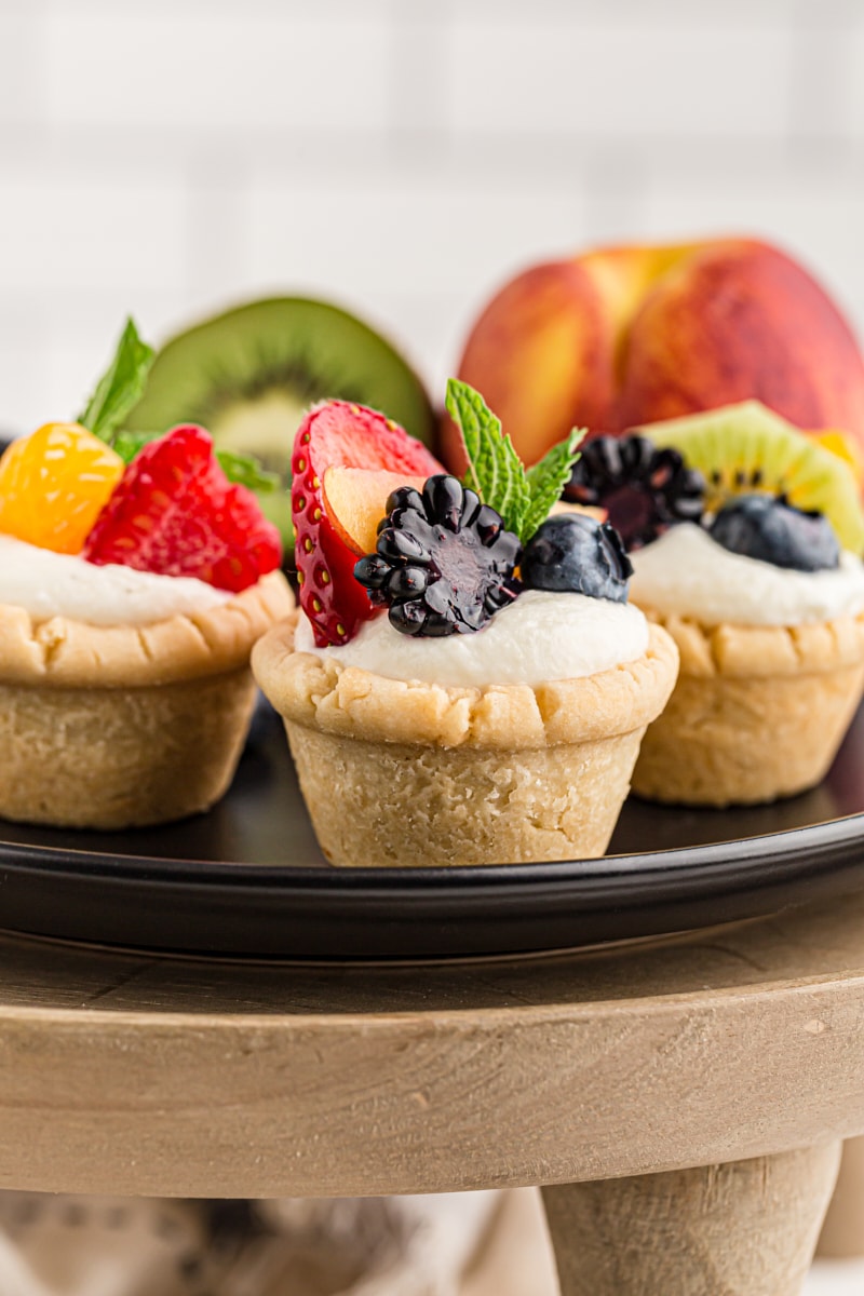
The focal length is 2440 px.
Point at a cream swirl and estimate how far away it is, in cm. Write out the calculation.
Pixel: (501, 644)
Opposite edges: (299, 649), (647, 631)
Size in pixels = √((647 − 299)² + (649 − 631)²) = 348 px
Physical size ≈ 4.1 cm
Distance from the camera = focal length × physical size / size in pixels = 2440 × 4.1 / 348 = 28.7 cm
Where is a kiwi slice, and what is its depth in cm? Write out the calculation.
Pixel: (277, 382)
Opposite edges: (144, 393), (416, 375)
Size in pixels = √((416 − 144)² + (393 − 375)²) = 273 px
Physical size ≈ 5.0 cm
Distance from the camera = focal length × physical size / size in pixels = 2440 × 5.0 / 273 = 44.7 cm
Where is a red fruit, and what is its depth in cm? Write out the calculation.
Pixel: (310, 514)
Opposite edges: (318, 644), (356, 406)
Size in pixels = √((356 − 318)² + (644 − 406)²) = 241 px
Physical size ≈ 2.9 cm
Distance from the camera = focal length × physical size / size in pixels = 2440 × 2.9 / 241 = 29.4 cm
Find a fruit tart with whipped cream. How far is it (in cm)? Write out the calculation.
Pixel: (455, 650)
Opposite edges: (377, 414), (521, 861)
Size in pixels = √((521 − 377)² + (861 − 414)²) = 470 px
Physical size ≈ 5.6 cm
Distance from the camera = focal length × physical size / size in pixels = 2440 × 5.6 / 470 = 29.1 cm
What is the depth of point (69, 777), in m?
0.320
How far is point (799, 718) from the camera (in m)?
0.341
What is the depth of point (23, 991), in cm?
27.0
